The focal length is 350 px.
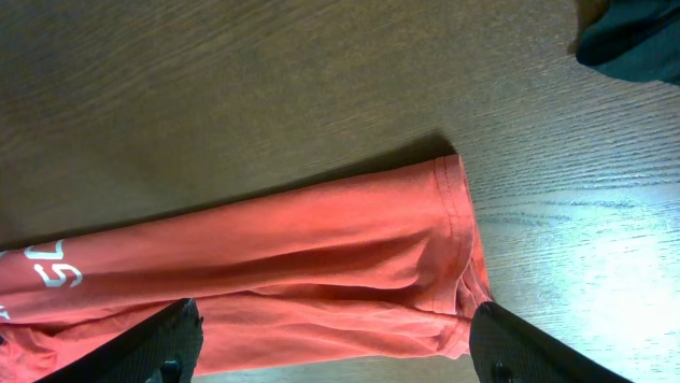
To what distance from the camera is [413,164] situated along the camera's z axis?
0.754ft

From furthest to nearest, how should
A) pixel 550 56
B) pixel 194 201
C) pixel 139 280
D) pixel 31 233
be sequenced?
pixel 31 233, pixel 139 280, pixel 194 201, pixel 550 56

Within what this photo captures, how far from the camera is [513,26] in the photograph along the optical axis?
18.9 centimetres

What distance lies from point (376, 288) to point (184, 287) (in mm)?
161

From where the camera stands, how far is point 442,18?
195 millimetres

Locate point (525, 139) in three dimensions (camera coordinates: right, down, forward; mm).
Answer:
(111, -31, 210)

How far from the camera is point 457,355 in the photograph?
10.32 inches

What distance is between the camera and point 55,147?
0.294m

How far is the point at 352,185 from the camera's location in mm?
239

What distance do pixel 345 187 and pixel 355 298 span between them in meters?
0.086

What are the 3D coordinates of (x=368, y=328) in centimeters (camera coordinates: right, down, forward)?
(2.2, 10.6, 27.0)

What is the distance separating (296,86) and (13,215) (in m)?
0.330

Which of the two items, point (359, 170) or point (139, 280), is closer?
point (359, 170)

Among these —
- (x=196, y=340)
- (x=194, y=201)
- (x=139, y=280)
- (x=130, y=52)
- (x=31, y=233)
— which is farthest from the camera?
(x=31, y=233)

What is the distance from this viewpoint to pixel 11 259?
1.134 ft

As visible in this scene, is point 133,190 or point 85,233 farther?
point 85,233

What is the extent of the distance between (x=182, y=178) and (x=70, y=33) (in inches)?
5.07

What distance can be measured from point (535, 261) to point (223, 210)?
231 millimetres

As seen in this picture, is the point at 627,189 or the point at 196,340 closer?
the point at 196,340

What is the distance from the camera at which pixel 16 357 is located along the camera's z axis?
37.2cm

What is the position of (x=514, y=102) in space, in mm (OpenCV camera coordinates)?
(102, -52, 203)

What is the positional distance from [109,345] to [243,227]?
21.1 centimetres

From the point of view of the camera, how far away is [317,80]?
0.731 ft
